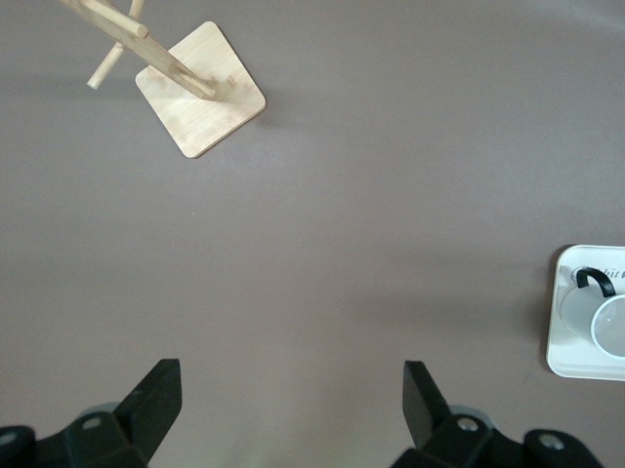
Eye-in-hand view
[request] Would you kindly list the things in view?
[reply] There is a wooden stand with pegs, a white mug with a black handle, a white tray and two black gripper fingers on a grey surface.
[request] How much is the distance from the cup at pixel <610, 324> to pixel <147, 331> (cm)?
[reply] 75.5 centimetres
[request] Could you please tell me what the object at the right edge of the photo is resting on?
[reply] On a white tray
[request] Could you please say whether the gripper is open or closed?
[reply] The gripper is open, with its two black fingers well apart.
